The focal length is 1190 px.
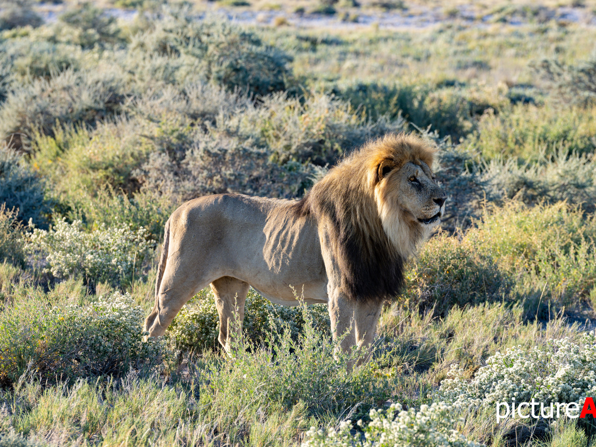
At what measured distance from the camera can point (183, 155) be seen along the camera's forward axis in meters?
19.7

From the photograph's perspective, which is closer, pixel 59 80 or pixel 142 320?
pixel 142 320

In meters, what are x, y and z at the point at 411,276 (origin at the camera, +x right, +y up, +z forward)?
(1.27, -0.60, 13.27)

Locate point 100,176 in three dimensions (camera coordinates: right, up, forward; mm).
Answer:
(-3255, 774, 19636)

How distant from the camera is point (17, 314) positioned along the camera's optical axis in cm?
955

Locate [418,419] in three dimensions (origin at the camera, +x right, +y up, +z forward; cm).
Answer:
(65, -105, 637)

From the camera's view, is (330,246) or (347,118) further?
(347,118)

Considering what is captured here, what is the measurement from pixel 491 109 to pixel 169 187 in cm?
1342

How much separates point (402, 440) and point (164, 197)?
11.7m

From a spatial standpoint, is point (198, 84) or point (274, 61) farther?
point (274, 61)

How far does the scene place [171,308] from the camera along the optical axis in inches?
379

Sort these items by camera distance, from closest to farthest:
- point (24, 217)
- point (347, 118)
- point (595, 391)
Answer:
point (595, 391)
point (24, 217)
point (347, 118)

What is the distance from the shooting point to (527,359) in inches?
377

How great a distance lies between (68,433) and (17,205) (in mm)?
10533

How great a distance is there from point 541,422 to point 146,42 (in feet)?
84.2

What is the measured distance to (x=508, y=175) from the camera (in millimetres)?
19244

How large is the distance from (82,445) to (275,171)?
40.9 feet

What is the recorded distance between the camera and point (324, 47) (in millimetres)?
58923

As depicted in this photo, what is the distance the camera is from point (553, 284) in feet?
46.8

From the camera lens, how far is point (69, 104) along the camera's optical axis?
25.2 meters

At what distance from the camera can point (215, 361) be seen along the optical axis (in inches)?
409

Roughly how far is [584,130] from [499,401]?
18.7m

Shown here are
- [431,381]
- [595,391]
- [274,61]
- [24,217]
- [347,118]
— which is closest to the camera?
[595,391]
